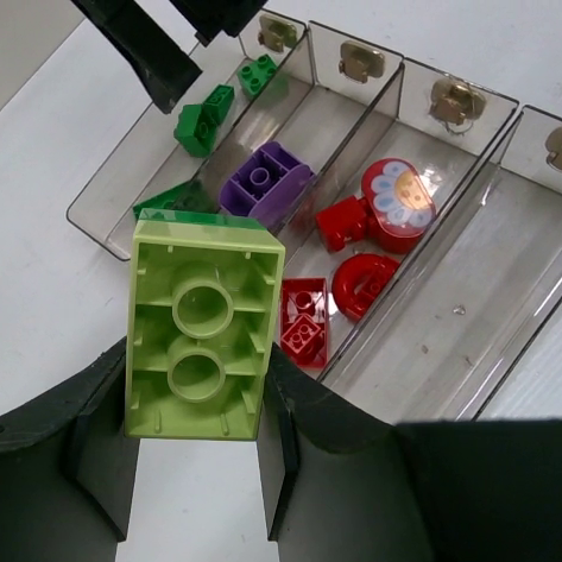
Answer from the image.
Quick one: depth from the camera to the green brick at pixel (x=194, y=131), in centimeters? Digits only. 39.3
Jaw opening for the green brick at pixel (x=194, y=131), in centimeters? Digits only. 3.5
